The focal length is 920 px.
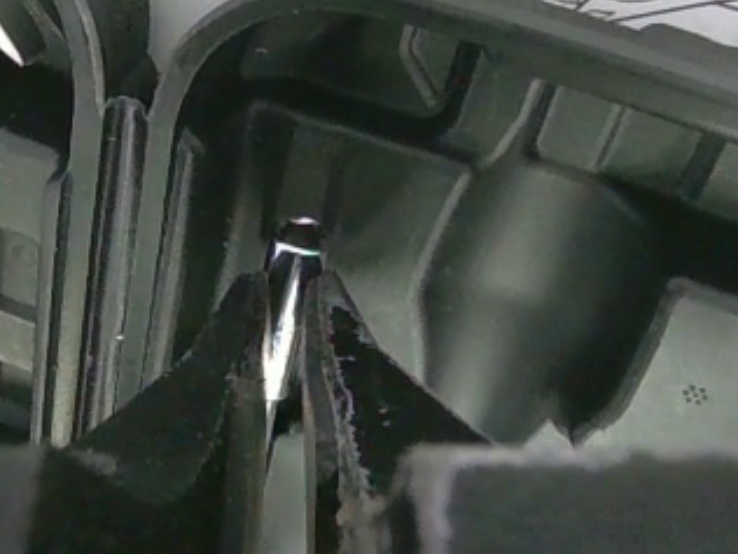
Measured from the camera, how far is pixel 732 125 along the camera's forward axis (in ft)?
0.367

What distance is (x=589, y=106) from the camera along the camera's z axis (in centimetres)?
12.1

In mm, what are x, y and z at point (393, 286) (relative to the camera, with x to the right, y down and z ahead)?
(4, 1, 146)

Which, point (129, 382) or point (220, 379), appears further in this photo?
point (129, 382)

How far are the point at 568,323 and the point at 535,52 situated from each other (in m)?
0.046

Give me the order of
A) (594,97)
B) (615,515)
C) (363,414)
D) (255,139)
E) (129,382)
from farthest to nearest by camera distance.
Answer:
(129,382), (255,139), (594,97), (363,414), (615,515)

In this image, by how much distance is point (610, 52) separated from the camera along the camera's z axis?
0.364ft

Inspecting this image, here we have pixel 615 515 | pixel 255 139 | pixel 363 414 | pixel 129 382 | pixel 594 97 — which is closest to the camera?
pixel 615 515

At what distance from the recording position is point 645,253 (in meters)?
0.130

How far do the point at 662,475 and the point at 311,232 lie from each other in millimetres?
108

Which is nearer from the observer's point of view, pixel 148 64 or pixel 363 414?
pixel 363 414

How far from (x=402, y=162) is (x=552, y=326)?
3.4 cm

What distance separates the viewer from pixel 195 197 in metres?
0.138

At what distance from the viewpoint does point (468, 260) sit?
14.1 cm

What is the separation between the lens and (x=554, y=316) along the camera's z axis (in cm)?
14.2

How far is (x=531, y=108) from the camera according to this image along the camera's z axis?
126 millimetres

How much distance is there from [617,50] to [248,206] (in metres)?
0.061

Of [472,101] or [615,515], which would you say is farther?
[472,101]

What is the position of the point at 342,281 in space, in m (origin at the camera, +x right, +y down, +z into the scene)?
(-0.004, 0.000, 0.139)

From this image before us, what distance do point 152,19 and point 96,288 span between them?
46mm

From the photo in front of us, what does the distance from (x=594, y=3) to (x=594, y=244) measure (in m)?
0.035

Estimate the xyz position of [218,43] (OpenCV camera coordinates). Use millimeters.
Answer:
(-21, -33, 126)

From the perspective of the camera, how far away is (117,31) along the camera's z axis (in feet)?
0.427
